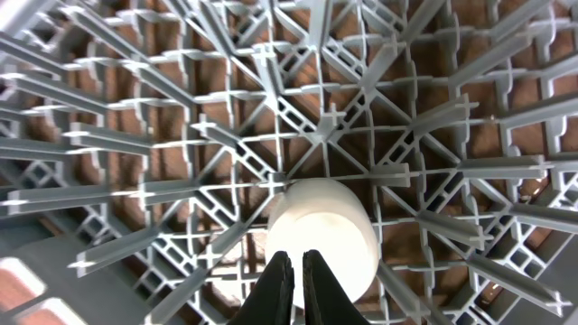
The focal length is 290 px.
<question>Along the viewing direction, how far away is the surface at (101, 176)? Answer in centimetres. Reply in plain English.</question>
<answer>In camera coordinates, the surface at (101, 176) has a depth of 24.1cm.</answer>
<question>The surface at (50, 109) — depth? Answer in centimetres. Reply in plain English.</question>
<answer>The depth of the surface at (50, 109) is 23.5cm.</answer>
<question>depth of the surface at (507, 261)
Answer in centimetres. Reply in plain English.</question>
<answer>Relative to the camera, the surface at (507, 261) sits at a depth of 22.9cm.</answer>
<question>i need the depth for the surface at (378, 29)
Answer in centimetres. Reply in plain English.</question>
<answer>From the lens, the surface at (378, 29) is about 24.7cm away.</answer>
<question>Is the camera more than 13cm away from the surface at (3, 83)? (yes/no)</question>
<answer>yes</answer>
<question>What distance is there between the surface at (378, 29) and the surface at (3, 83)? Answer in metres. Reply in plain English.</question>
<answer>The real-world distance between the surface at (378, 29) and the surface at (3, 83) is approximately 0.321m.</answer>
